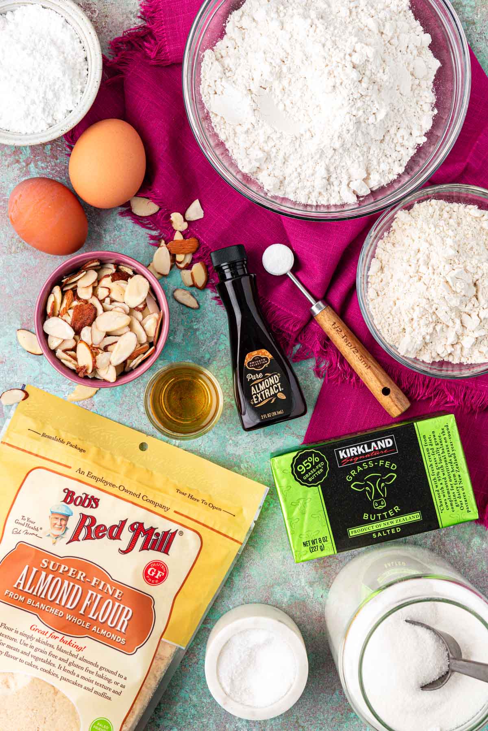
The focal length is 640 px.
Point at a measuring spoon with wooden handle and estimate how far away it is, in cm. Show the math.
Position in the image: (340, 336)
Endpoints: (269, 246), (403, 411)
Span in pixels = sqrt((403 - 269)**2 + (411 - 246)**2) = 213 px
Physical span ~ 13.6 cm
Distance from the camera = focal length * physical span / span in pixels = 640 * 13.6 / 213 = 40.9 cm
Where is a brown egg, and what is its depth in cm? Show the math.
Position in the image: (107, 164)
Endpoints: (97, 208), (118, 119)
Span in pixels = sqrt((118 - 97)**2 + (208 - 119)**2) = 91 px
Physical span ~ 5.3 cm
Distance from the camera = focal length * physical span / span in pixels = 640 * 5.3 / 91 = 37.3 cm
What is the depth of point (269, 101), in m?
0.362
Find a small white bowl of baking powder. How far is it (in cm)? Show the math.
Position in the image: (256, 662)
Endpoints: (251, 604), (259, 719)
Span in pixels = sqrt((259 - 251)**2 + (719 - 604)**2) = 115 px
Physical span ~ 7.0 cm
Distance from the camera = focal length * physical span / span in pixels = 640 * 7.0 / 115 = 39.0 cm
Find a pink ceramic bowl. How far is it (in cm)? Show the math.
Position in the image: (73, 267)
Endpoints: (80, 254), (121, 384)
Span in pixels = sqrt((121 - 80)**2 + (384 - 254)**2) = 136 px
Physical span ~ 8.4 cm
Distance from the camera = focal length * physical span / span in pixels = 640 * 8.4 / 136 = 39.5 cm
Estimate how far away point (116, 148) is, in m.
0.372
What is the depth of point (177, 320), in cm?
42.8
